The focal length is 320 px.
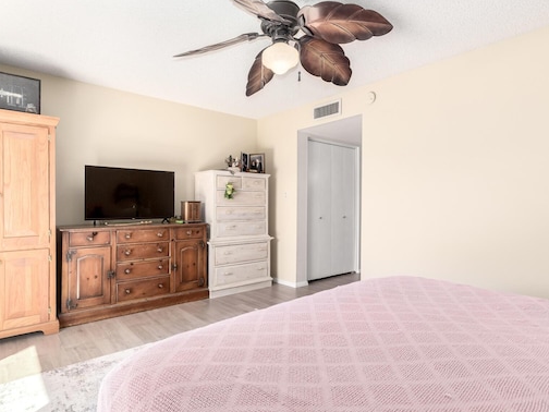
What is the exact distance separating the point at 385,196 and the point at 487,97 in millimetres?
1257

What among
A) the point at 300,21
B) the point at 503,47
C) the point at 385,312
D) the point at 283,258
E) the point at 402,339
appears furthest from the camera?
the point at 283,258

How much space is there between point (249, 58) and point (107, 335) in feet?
9.32

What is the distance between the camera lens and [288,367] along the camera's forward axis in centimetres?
91

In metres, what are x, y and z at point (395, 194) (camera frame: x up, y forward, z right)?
(0.12, 3.49, 1.29)

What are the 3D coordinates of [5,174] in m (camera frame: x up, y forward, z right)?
(0.26, 2.60, -2.25)

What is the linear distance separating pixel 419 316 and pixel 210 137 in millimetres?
3901

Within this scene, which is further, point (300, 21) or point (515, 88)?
point (515, 88)

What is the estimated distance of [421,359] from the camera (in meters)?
0.99

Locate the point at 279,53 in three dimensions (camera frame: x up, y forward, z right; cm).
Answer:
(88, 189, 2)

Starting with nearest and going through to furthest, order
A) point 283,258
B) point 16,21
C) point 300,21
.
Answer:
point 300,21 < point 16,21 < point 283,258

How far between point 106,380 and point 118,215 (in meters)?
2.81

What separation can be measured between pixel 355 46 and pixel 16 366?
367cm

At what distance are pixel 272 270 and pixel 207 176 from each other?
1784mm

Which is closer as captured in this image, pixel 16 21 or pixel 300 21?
pixel 300 21

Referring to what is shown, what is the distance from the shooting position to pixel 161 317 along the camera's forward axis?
327cm

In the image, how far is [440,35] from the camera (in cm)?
268

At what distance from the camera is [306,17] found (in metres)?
1.81

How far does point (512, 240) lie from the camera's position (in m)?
2.74

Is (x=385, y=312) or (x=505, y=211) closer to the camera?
(x=385, y=312)

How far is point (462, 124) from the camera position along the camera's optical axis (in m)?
3.00

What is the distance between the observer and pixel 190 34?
2.57 m

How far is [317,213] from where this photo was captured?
5097 millimetres
